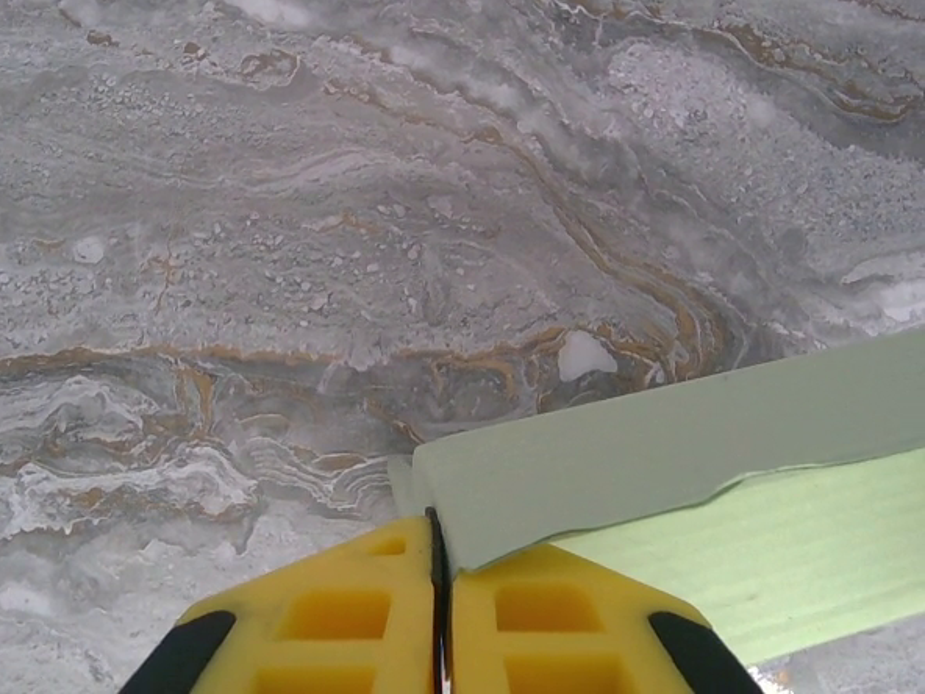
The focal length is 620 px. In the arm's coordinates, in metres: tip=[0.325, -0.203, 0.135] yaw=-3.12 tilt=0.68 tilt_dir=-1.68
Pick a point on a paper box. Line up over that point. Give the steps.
Paper box: pixel (660, 444)
Spot straight below the gripper: (408, 502)
Offset right in the picture ≈ 0.032 m
Offset up in the picture ≈ 0.015 m
Picture right, in the arm's axes = (cos(yaw), sin(yaw)) = (cos(-3.12), sin(-3.12)) = (-1.000, -0.022)
Picture up, in the arm's axes = (-sin(yaw), cos(yaw)) = (0.022, -1.000)
Move = offset right * picture right + offset up * picture up = 0.032 * (-1.000, -0.022) + 0.015 * (0.022, -1.000) = (-0.032, -0.016) m
New position = tip + move = (0.325, -0.203) + (-0.032, -0.016) = (0.293, -0.219) m
Length of the move = sqrt((-0.032)^2 + (-0.016)^2) = 0.036 m
Lined up before moving (within 0.02 m)? 0.036 >= 0.02, so no
